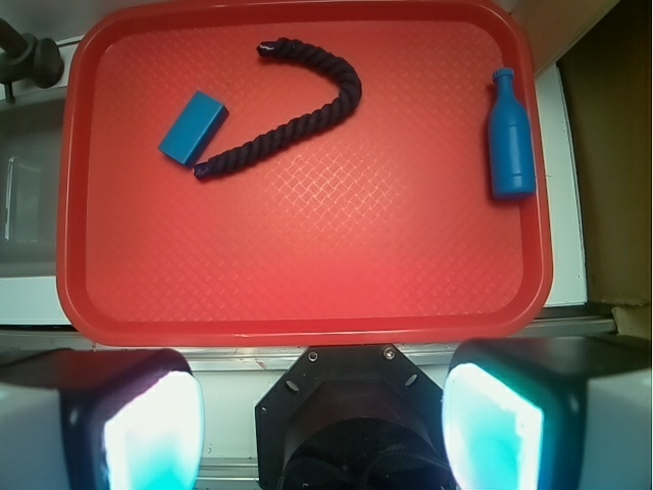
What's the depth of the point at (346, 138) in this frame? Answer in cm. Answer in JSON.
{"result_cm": 28.8}
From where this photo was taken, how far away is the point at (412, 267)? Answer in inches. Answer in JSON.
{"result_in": 11.0}
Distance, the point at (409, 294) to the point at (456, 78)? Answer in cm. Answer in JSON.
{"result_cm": 19.6}
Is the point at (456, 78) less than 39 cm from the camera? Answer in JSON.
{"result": true}
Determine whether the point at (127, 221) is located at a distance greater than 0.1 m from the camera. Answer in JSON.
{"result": true}
